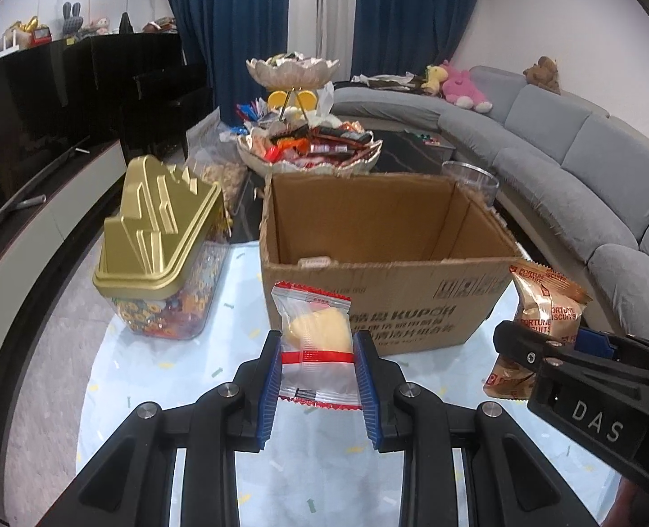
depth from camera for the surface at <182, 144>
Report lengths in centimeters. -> 164.4 cm from the camera.
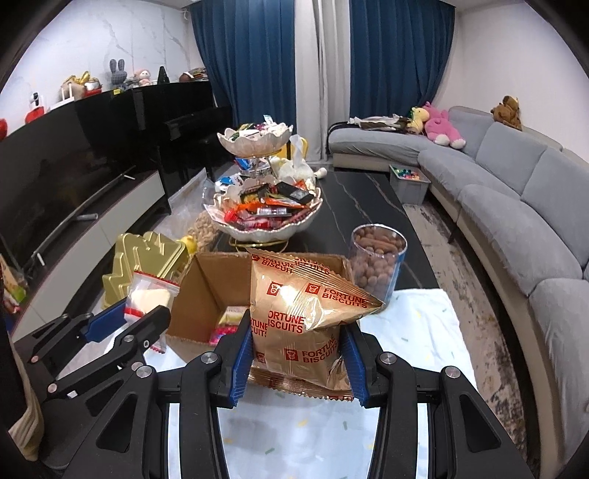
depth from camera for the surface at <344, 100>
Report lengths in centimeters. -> 205.0 cm from the camera.
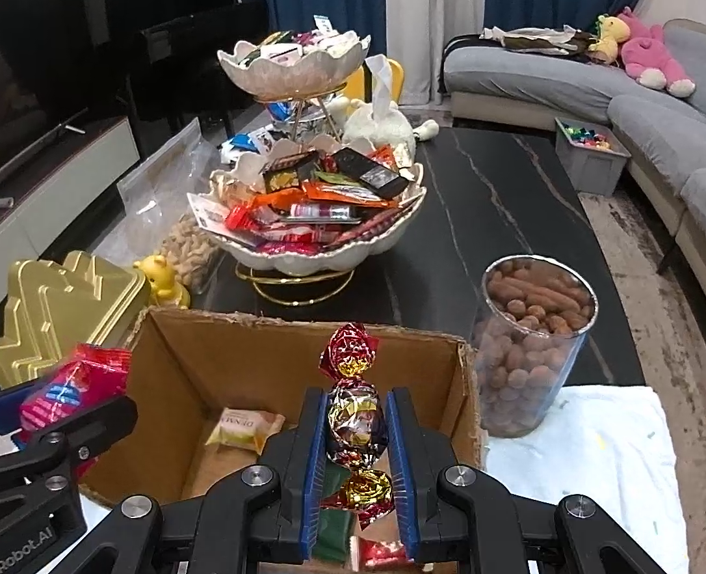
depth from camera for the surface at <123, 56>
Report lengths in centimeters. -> 122.5 cm from the camera.
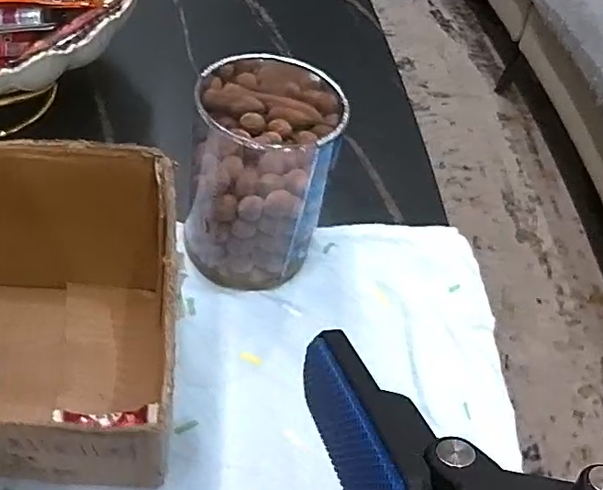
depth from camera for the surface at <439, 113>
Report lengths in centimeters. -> 123.7 cm from the camera.
